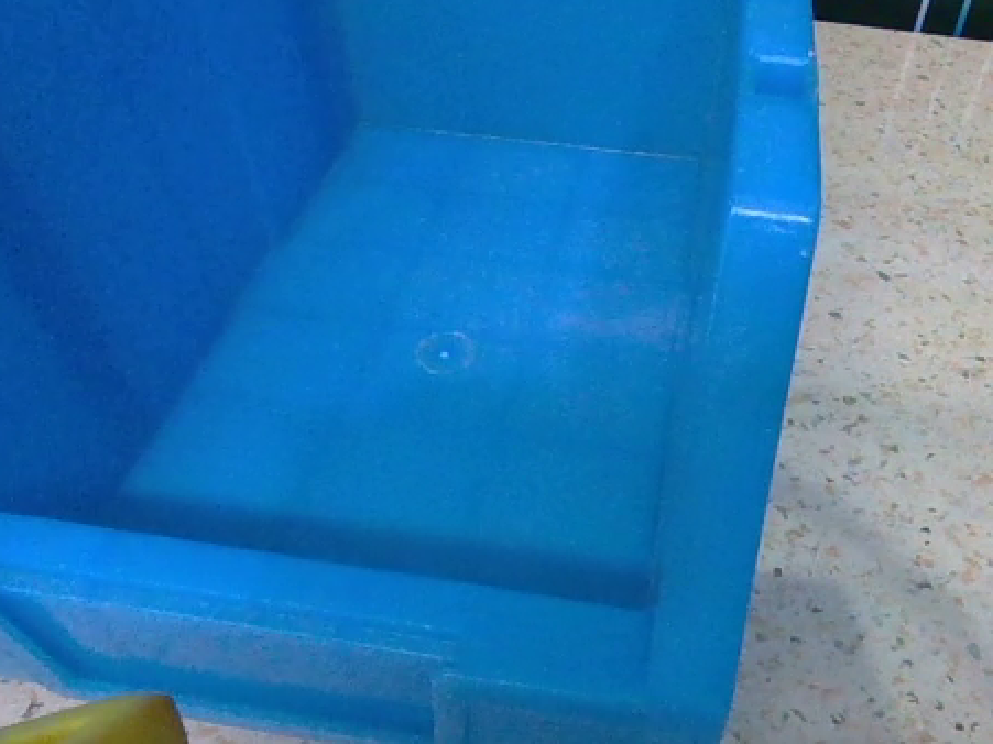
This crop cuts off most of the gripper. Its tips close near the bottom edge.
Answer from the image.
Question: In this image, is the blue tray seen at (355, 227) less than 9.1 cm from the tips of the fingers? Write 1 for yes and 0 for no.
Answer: 0

